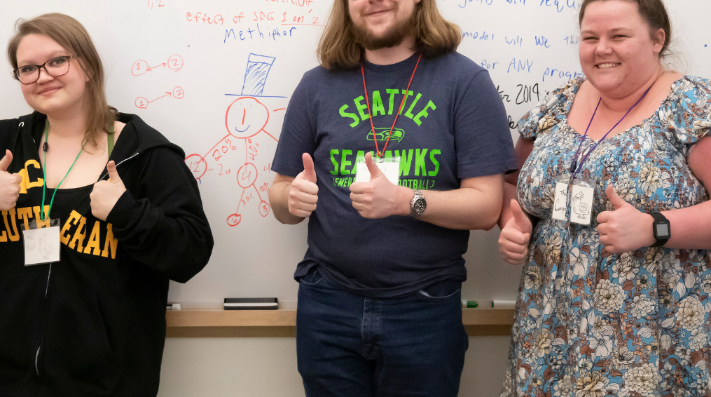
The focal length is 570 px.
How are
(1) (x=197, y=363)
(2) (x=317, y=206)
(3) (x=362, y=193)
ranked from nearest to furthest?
(3) (x=362, y=193) → (2) (x=317, y=206) → (1) (x=197, y=363)

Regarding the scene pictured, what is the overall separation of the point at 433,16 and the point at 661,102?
0.63 metres

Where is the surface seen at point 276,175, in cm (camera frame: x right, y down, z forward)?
(-25, -7, 180)

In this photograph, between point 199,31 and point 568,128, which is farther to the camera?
point 199,31

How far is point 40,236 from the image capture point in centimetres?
158

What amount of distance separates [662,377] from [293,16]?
1499 mm

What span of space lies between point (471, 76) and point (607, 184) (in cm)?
46

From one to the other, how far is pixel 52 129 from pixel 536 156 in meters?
1.41

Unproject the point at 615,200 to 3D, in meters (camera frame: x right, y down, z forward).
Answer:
(0.60, 0.00, 1.31)

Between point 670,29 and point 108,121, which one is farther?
point 108,121

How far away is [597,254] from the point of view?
1405mm

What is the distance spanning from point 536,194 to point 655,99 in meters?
0.37

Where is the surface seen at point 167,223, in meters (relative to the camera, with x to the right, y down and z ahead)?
(-0.51, 0.07, 1.55)

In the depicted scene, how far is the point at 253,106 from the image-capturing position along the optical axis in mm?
1911

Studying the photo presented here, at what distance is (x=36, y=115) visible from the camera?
1722mm

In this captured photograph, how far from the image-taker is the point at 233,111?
191cm

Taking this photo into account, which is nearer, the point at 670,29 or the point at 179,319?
the point at 670,29

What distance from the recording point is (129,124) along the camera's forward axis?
66.5 inches

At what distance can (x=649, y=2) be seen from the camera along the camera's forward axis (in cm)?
139

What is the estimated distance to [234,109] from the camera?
75.2 inches

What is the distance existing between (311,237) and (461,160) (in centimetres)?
50

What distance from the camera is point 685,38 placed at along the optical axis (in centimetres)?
188

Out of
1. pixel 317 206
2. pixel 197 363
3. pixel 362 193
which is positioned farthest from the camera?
pixel 197 363
